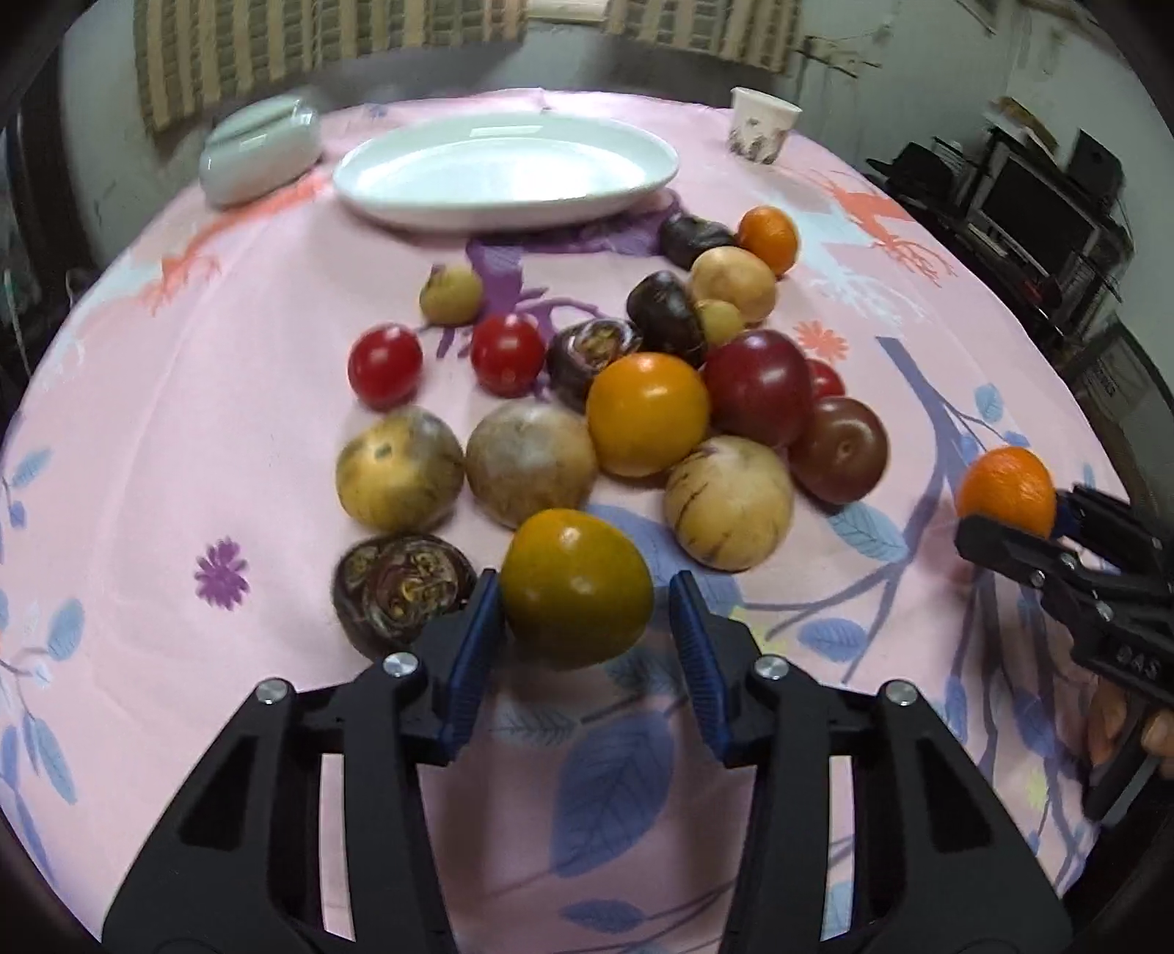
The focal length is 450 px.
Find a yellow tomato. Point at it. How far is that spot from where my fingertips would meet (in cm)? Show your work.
Where the fingertips would meet: at (586, 583), depth: about 13.1 cm
Yellow tomato: at (577, 578), depth: about 9.9 cm
Forward = object depth - fingertip depth = 9.9 - 13.1 = -3.2 cm
Right of the fingertips: about -0.2 cm
Down from the fingertips: about -0.9 cm
Total distance = sqrt(forward^2 + right^2 + down^2) = sqrt((-3.2)^2 + (-0.2)^2 + (-0.9)^2) = 3.3 cm
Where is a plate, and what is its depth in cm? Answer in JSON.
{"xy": [507, 173], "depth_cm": 29.0}
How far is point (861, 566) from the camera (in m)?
0.14
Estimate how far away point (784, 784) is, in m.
0.05
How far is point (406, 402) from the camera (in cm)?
16.7
